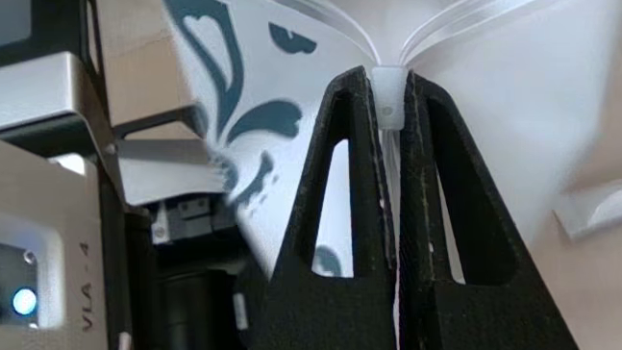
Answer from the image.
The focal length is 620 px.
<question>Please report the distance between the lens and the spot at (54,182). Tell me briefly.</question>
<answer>It's roughly 42.5 cm from the lens.</answer>
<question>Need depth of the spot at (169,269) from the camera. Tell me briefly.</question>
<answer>Looks like 94.2 cm.</answer>
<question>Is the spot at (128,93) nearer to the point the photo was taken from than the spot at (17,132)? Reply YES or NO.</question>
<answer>NO</answer>
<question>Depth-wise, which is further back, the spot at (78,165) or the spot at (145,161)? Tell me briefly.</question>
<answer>The farther one is the spot at (145,161).</answer>
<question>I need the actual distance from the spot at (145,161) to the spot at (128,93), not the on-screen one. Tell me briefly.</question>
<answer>roughly 41.4 cm</answer>
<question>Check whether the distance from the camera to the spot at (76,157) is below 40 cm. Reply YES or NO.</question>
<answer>NO</answer>
